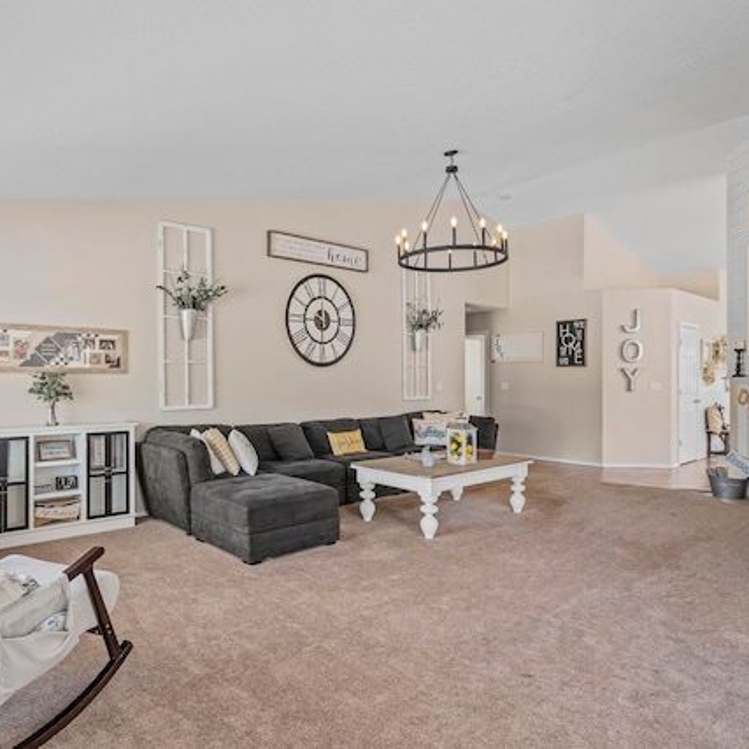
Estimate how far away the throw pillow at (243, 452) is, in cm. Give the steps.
Endpoints: (232, 429), (255, 475)
Actual size: about 44.2 cm
Size in pixels = sqrt((255 - 232)^2 + (475 - 429)^2) = 51 px
Focal length: about 570 px
Distance from the camera = focal length * actual size / size in pixels = 570 * 44.2 / 51 = 494.0 cm
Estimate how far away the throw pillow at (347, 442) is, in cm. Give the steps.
Endpoints: (329, 443), (365, 443)
Actual size: about 38.2 cm
Size in pixels = 365 - 329 = 36 px
Distance from the camera = focal length * actual size / size in pixels = 570 * 38.2 / 36 = 604.8 cm
